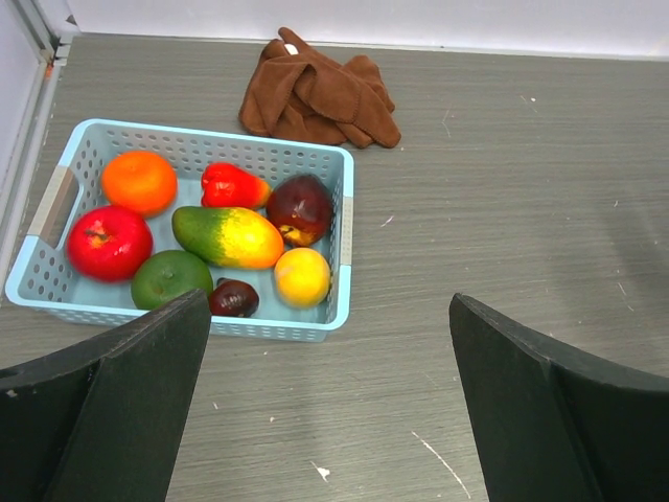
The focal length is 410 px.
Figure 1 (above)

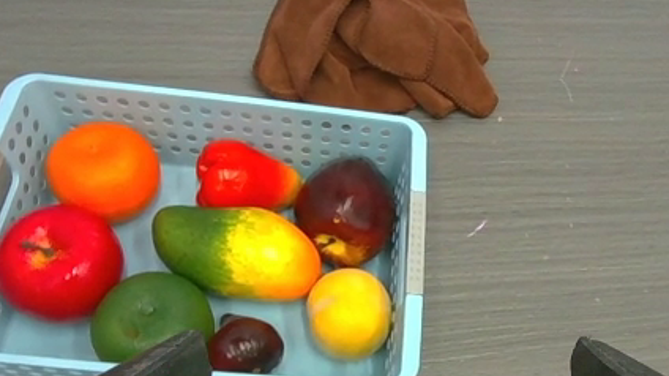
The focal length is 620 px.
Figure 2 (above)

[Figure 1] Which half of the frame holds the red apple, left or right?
left
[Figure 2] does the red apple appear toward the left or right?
left
